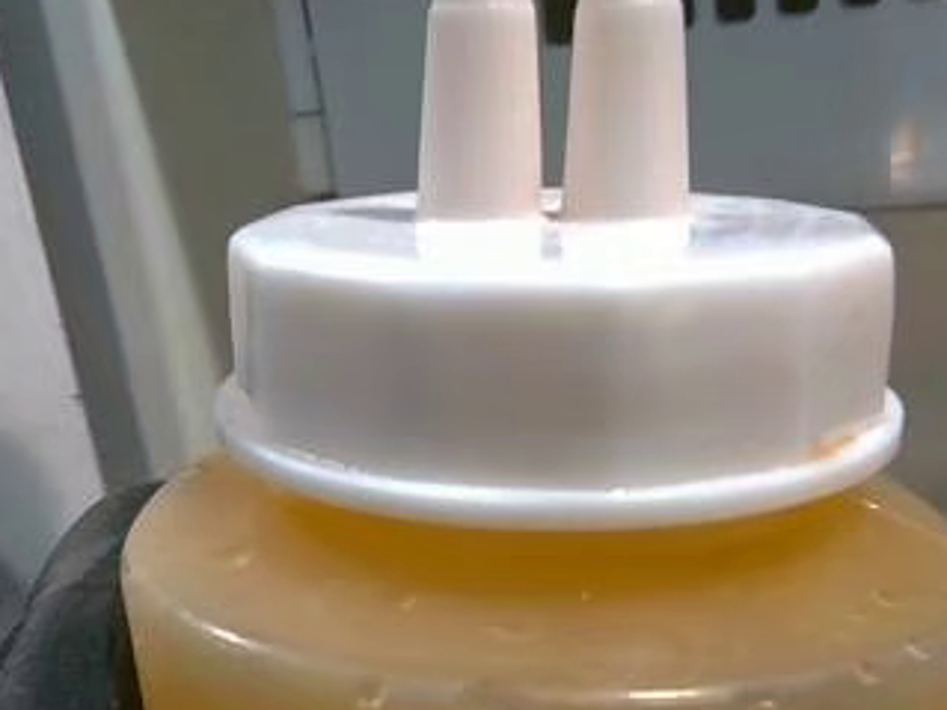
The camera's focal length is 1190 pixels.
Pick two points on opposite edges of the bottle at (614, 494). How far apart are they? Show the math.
Real size ≈ 4.4 cm
Endpoints: (158, 494), (909, 494)
Size in pixels = 909 - 158 = 751 px
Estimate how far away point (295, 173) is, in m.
0.360
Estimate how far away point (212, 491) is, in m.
0.069
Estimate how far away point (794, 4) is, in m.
0.311
